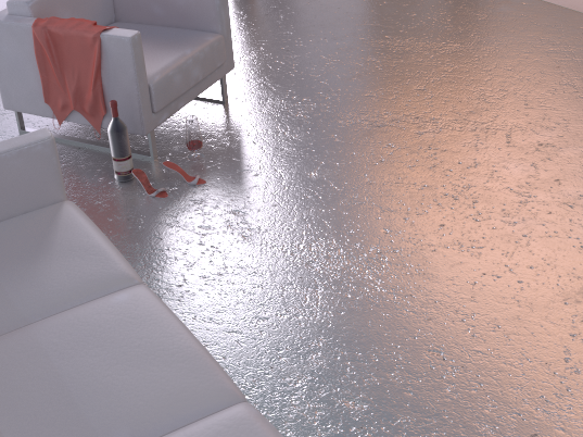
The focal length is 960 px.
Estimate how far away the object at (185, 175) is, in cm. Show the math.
Opposite edges: (162, 161), (204, 184)
True size ≈ 24.1 cm
Size in pixels = √((204 - 162)² + (184 - 161)²) = 48 px
Distance = focal length × true size / size in pixels = 960 × 24.1 / 48 = 482.0 cm
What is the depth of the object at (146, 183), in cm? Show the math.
Opposite edges: (133, 168), (166, 197)
True size ≈ 21.8 cm
Size in pixels = √((166 - 133)² + (197 - 168)²) = 44 px
Distance = focal length × true size / size in pixels = 960 × 21.8 / 44 = 475.6 cm
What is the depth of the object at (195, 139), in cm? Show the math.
Opposite edges: (192, 114), (195, 158)
True size ≈ 23.0 cm
Size in pixels = √((195 - 192)² + (158 - 114)²) = 44 px
Distance = focal length × true size / size in pixels = 960 × 23.0 / 44 = 501.8 cm
